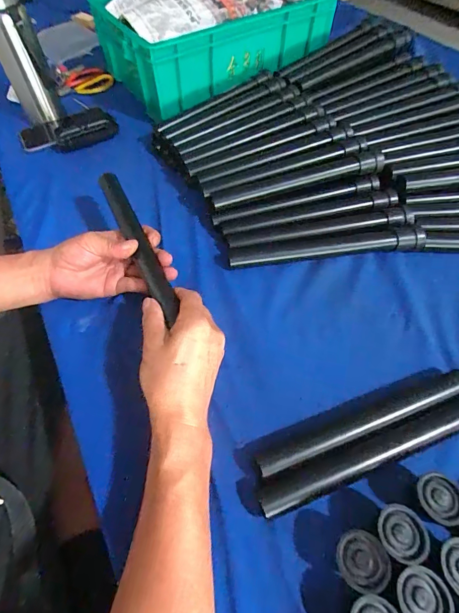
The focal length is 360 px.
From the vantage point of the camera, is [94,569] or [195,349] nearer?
[195,349]

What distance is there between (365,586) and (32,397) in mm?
426

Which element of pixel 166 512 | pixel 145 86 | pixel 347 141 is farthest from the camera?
pixel 145 86

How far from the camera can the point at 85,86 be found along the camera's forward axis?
678 millimetres

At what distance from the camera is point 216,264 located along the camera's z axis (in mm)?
467

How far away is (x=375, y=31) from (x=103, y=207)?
24.45 inches

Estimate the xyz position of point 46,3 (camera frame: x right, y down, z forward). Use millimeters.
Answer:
(-629, -1043, 1072)

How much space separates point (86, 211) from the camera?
54.3 centimetres

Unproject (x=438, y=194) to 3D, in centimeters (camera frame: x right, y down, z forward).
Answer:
(28.5, -15.9, 48.9)

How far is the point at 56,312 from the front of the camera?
43.3 centimetres

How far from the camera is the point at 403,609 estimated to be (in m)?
0.28

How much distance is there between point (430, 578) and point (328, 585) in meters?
0.07

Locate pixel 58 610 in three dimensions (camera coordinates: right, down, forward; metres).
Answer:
(-0.167, 0.289, 0.379)

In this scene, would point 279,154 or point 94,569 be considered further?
point 279,154

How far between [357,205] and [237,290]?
0.21 meters

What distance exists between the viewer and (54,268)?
1.329ft

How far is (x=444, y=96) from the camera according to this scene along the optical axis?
577 mm

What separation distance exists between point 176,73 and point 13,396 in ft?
1.81

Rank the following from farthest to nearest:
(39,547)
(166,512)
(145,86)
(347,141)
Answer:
(145,86)
(347,141)
(39,547)
(166,512)

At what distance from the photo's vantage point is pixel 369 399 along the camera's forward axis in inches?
14.77

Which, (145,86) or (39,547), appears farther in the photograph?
(145,86)

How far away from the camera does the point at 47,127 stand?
2.068ft

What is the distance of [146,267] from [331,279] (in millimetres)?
229
